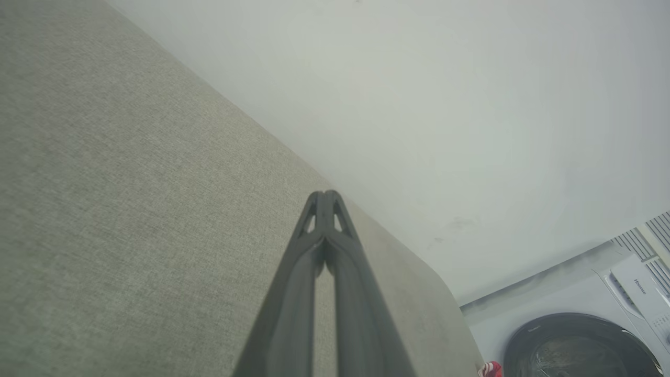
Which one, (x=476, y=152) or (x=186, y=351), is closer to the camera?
(x=186, y=351)

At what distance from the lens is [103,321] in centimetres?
13.5

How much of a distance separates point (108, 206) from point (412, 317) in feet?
1.293

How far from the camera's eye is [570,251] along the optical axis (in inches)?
38.86

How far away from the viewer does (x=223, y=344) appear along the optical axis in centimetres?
17.4

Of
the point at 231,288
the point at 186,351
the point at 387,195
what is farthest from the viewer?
the point at 387,195

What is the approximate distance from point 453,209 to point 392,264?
18.63 inches

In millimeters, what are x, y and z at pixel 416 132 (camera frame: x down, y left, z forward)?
(-121, -211, 665)

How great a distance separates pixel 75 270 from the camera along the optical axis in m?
0.138

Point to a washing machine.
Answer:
(575, 342)

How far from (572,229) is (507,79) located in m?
0.699

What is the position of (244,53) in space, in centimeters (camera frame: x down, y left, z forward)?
(-26.9, 19.4, 54.4)

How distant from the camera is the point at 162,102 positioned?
26.6cm

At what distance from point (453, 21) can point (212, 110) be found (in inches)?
19.98

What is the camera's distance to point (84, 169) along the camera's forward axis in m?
0.169

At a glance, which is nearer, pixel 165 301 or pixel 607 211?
pixel 165 301

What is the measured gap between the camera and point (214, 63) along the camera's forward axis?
0.551 meters

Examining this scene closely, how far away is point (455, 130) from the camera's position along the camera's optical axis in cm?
66.5
